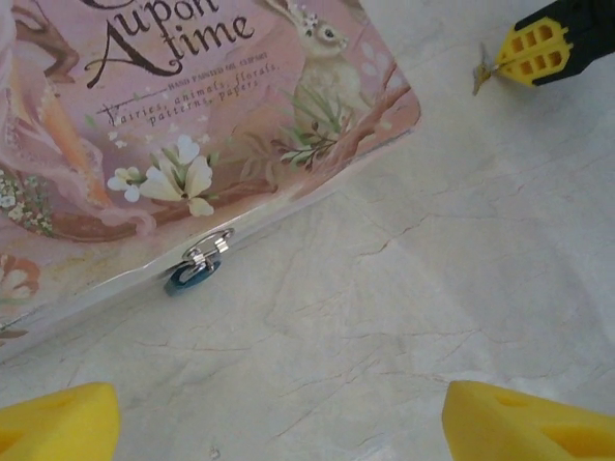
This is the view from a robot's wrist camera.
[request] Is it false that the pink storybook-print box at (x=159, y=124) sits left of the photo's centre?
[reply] no
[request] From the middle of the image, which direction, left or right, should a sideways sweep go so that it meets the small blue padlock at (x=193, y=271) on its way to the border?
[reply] left
